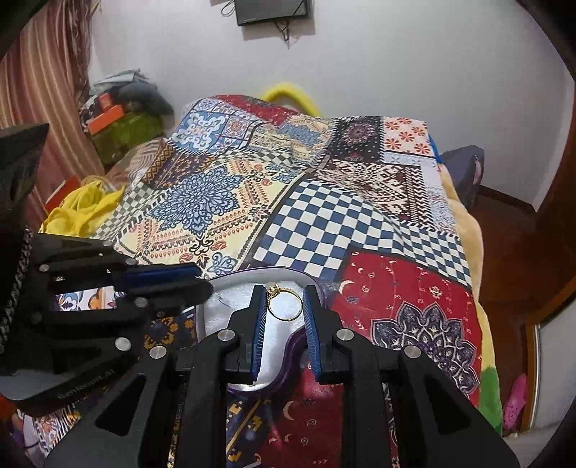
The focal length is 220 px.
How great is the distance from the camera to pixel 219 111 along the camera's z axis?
1.653 feet

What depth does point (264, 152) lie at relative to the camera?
1.315ft

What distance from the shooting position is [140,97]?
1.089 m

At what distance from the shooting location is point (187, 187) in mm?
304

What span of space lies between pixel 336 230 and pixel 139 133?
65.94 inches

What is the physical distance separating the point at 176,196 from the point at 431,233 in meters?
0.362

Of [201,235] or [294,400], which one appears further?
[201,235]

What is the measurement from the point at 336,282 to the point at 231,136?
44.4cm

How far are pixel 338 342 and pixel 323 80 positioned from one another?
4.309 ft

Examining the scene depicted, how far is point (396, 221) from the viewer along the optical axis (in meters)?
0.268

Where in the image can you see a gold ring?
(285,304)

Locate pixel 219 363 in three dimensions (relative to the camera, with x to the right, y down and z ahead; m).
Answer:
(-0.021, 0.042, 0.064)

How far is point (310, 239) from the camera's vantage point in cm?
23.0

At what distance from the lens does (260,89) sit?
3.705ft

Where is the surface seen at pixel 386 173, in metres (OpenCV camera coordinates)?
(0.218, -0.134, 0.409)

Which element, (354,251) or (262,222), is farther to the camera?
(262,222)

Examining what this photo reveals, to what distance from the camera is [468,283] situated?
0.583ft

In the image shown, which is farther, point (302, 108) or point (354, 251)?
point (302, 108)
